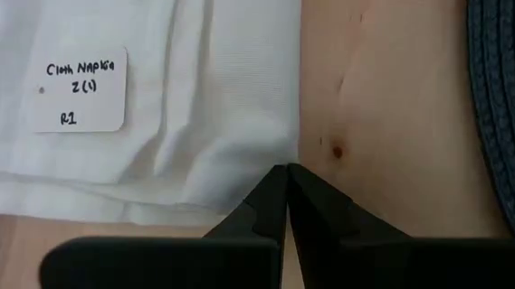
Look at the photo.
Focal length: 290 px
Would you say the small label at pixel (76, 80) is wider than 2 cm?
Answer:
yes
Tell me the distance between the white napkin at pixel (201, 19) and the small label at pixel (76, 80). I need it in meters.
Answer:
0.059 m
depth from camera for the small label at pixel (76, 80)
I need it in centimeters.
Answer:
12.1 cm
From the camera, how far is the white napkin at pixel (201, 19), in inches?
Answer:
4.4 in
